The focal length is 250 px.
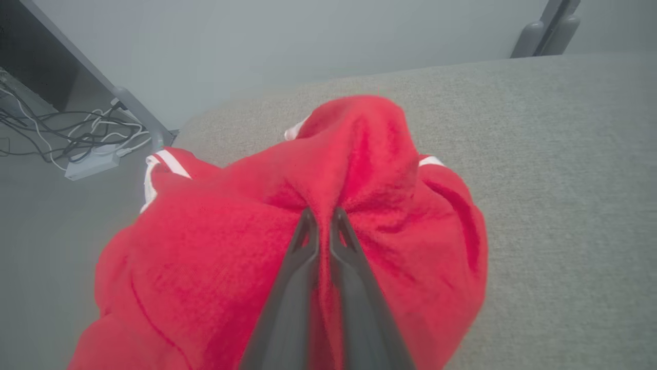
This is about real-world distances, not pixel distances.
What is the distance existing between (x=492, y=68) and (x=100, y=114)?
1.240 metres

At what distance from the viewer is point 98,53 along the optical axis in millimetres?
499

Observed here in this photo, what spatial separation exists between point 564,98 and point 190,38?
0.583 m

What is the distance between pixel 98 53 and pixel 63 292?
0.599 m

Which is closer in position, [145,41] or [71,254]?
[145,41]

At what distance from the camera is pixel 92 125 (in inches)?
34.02

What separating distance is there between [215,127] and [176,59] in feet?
1.100

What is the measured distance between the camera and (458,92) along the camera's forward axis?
0.253 m

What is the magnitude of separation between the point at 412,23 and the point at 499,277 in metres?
0.473

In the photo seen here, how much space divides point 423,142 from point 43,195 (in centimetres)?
116.4

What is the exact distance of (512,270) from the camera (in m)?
0.154

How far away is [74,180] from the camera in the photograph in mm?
788

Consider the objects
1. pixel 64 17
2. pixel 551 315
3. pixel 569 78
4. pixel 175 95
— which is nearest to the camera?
pixel 551 315

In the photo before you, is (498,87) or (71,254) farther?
(71,254)

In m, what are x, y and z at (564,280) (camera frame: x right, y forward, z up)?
(0.146, 0.145, -0.063)

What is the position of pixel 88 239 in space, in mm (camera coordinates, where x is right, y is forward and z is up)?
(-649, 667, -174)

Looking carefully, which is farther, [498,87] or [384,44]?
[384,44]

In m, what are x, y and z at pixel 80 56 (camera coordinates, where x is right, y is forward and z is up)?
(-0.512, 0.502, 0.252)

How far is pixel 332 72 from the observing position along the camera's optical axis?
21.87 inches

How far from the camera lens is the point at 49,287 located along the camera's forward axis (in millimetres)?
622

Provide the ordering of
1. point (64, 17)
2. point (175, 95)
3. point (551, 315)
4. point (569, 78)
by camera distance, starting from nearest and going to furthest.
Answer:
point (551, 315)
point (569, 78)
point (64, 17)
point (175, 95)

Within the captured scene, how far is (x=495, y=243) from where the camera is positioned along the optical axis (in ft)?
0.537

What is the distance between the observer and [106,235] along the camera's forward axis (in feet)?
2.173
